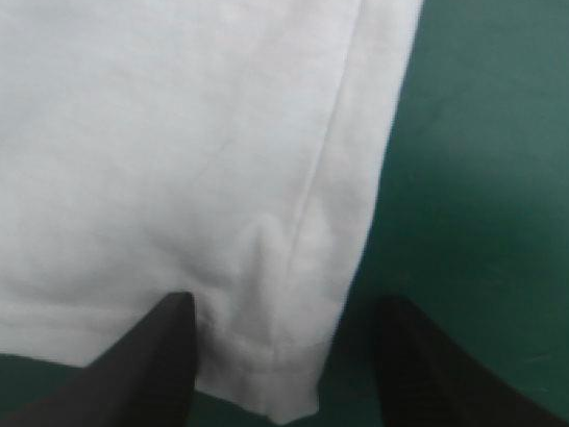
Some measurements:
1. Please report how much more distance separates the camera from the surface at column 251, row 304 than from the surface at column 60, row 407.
4.1 centimetres
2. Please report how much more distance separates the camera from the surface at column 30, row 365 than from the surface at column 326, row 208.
2.8 centimetres
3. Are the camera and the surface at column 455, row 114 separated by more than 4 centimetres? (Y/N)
Y
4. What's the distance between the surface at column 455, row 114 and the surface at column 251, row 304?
5.8 centimetres
